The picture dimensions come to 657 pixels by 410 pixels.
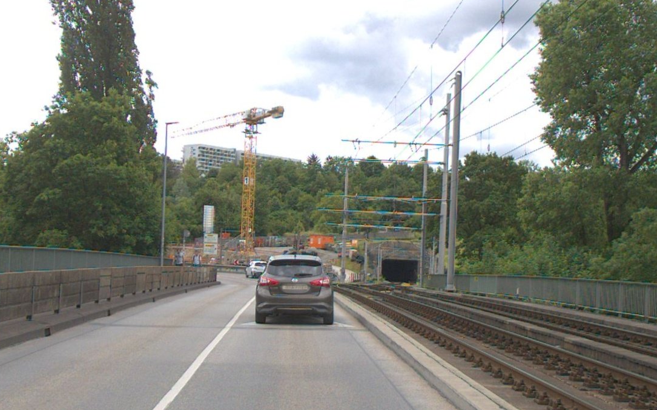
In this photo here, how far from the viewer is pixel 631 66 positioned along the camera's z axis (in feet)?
254

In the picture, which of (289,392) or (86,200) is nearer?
(289,392)

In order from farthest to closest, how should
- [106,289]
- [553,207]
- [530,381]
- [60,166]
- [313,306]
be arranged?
1. [553,207]
2. [60,166]
3. [106,289]
4. [313,306]
5. [530,381]

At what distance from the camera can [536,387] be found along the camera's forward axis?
1127cm

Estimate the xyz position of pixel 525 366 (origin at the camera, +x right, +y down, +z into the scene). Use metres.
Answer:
(2.93, 2.29, 14.47)

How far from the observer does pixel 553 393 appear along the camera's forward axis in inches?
425

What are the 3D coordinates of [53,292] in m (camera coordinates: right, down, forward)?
(-5.32, 1.61, 18.77)

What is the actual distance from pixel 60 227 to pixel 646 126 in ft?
147

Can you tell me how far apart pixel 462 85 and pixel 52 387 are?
47114 mm

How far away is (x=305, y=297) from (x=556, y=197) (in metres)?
61.0

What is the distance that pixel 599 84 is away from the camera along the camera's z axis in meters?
77.5

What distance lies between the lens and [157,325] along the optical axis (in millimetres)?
20071

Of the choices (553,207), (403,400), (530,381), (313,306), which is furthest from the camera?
(553,207)

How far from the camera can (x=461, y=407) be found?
9.90 m

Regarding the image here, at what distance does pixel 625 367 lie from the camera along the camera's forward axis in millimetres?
14877

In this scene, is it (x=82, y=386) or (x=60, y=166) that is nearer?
(x=82, y=386)

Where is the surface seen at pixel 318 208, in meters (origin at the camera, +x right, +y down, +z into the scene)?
(-0.65, 0.26, 66.25)

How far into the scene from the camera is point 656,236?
62.4 meters

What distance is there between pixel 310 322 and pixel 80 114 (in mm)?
36065

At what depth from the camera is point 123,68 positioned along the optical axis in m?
70.4

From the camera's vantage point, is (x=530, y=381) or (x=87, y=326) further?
(x=87, y=326)

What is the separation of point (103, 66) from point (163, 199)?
65.9ft

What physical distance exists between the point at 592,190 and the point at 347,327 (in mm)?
61235
